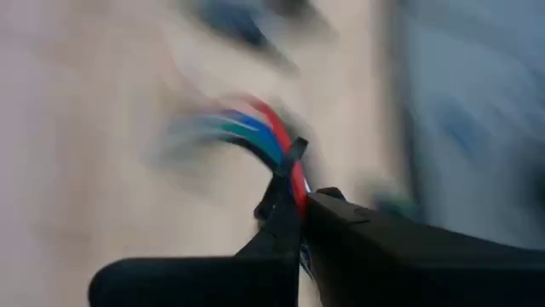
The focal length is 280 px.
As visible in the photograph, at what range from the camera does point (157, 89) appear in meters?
0.370

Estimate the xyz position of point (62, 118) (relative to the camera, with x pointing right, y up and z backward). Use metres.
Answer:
(-0.251, 0.043, -0.325)

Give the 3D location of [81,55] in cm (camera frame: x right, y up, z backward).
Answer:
(-24.2, 12.5, -34.3)

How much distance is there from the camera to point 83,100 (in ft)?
1.103

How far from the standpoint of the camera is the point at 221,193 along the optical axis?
1.248ft

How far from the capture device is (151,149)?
1.169ft

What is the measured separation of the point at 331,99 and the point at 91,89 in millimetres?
352

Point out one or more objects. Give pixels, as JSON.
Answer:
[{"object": "cables", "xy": [256, 131]}]

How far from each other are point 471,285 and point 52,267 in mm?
394

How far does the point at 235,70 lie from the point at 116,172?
8.52 inches

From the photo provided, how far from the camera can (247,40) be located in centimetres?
43.0

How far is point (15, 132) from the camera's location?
1.007ft

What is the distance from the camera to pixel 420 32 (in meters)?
0.579

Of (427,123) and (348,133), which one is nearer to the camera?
(348,133)

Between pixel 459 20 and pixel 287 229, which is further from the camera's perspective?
pixel 459 20

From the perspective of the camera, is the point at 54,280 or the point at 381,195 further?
the point at 381,195

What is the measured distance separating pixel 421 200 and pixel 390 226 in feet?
1.695

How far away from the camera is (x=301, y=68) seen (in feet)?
1.505
